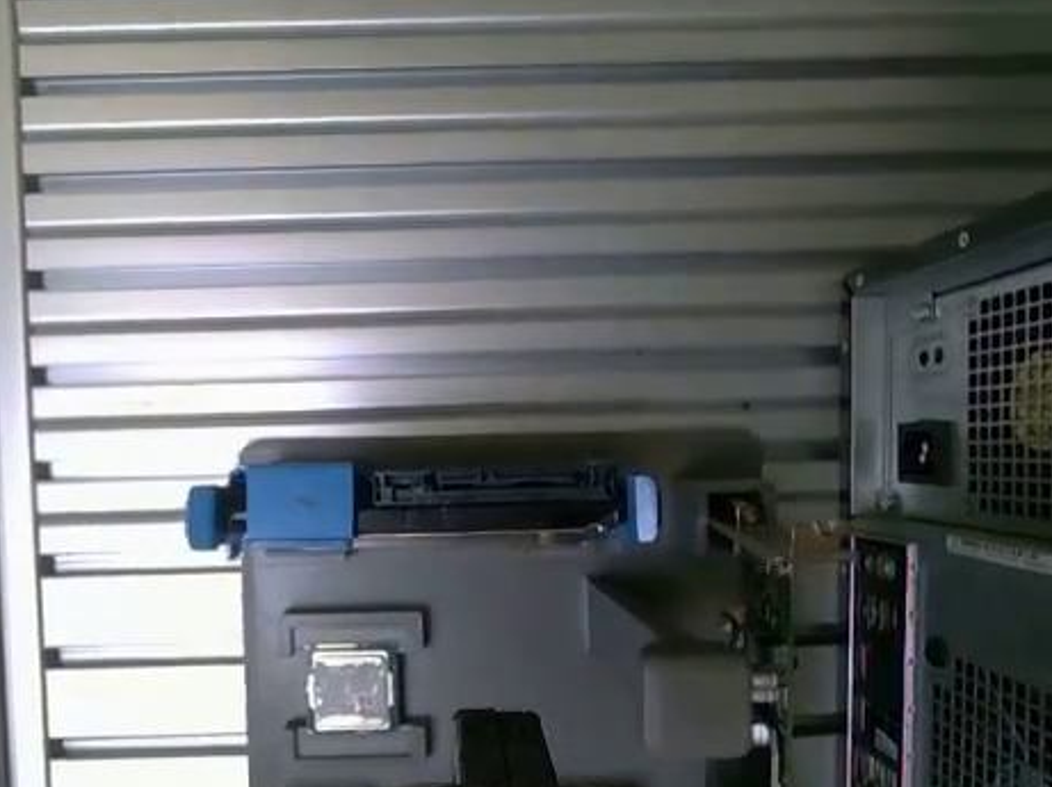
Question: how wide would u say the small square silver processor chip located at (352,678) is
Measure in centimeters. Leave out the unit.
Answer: 3.4

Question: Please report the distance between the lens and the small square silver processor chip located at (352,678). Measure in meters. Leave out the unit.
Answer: 0.363

